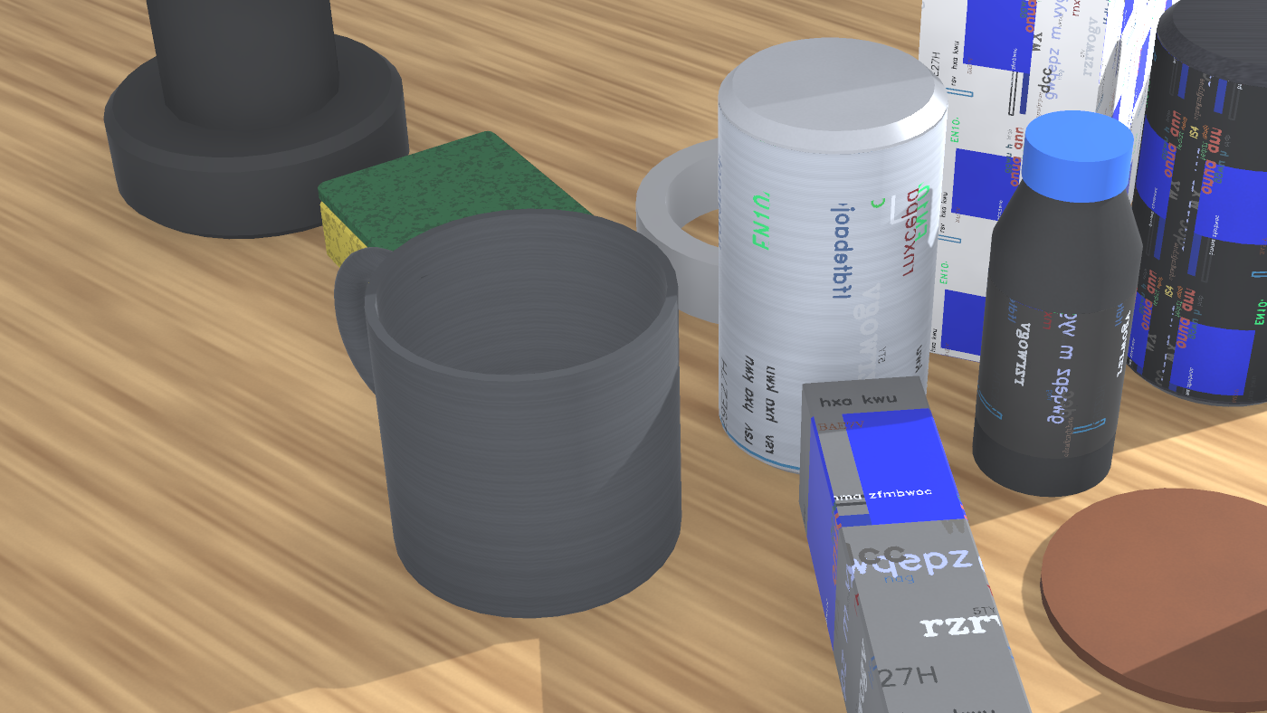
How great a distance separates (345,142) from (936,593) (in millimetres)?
326

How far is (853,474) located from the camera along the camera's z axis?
53.8 cm

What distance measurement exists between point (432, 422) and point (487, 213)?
8.1cm

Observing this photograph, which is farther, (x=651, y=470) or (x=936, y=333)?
(x=936, y=333)

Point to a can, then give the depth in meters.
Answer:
(824, 229), 0.555 meters

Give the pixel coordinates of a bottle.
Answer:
(1059,309)

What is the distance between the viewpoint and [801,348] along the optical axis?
1.902ft

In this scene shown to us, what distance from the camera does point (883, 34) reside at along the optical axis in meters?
0.86

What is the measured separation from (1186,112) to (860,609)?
19.6cm

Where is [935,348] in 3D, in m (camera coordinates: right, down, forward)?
(0.102, -0.003, 0.662)

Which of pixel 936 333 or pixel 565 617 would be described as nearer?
pixel 565 617

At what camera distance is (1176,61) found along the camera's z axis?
22.92 inches

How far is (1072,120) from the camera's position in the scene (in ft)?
1.83

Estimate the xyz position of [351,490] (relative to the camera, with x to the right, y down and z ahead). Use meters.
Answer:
(-0.088, 0.042, 0.612)

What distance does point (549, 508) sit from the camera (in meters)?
0.54

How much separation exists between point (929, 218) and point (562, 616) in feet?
0.51

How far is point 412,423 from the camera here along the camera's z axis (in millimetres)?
536

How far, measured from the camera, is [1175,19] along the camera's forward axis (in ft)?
1.94

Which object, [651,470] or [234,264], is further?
[234,264]
